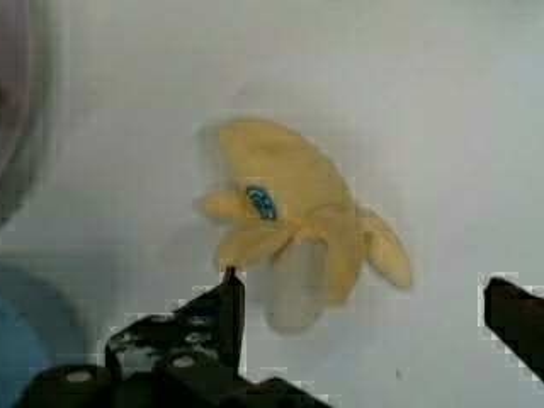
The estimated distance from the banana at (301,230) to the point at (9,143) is 6.3 inches.
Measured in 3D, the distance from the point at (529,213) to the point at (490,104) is 2.4 inches.
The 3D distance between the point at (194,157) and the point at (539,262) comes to 7.4 inches.
